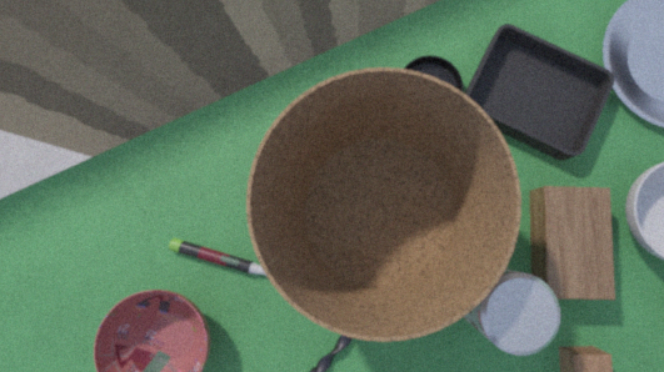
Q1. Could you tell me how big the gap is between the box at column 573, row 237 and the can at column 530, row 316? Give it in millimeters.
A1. Approximately 19 millimeters

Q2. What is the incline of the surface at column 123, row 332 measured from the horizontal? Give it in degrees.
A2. Approximately 53°

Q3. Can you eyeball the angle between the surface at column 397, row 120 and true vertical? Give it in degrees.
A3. Approximately 9°

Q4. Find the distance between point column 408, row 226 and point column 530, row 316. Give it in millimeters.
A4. Approximately 167 millimeters

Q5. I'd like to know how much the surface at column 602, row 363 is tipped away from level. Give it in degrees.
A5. Approximately 0°

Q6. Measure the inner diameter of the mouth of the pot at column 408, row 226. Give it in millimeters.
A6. Approximately 199 millimeters

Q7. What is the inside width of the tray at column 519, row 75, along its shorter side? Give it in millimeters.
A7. Approximately 98 millimeters

